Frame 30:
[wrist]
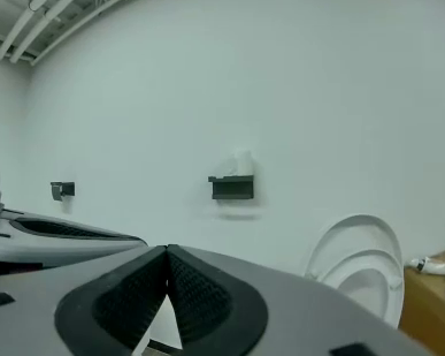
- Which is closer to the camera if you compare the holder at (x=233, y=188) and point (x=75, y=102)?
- The holder at (x=233, y=188)
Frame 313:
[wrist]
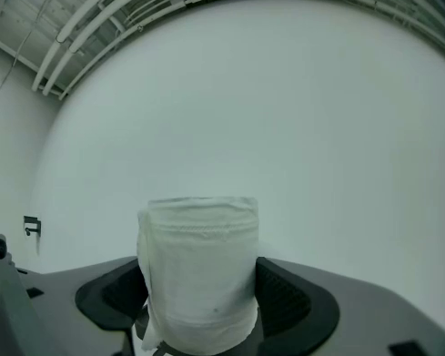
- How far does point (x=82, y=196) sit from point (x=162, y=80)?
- Roughly 40.7 centimetres
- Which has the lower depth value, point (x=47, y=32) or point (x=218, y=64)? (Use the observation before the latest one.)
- Point (x=218, y=64)
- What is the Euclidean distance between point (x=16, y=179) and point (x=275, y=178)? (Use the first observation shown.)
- Roughly 251.8 centimetres
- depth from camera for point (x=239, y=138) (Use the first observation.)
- Roughly 76.5 centimetres
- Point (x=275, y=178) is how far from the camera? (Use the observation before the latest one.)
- Roughly 74.5 centimetres
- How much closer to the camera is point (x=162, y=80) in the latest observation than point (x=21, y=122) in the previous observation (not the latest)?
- 76.7 centimetres
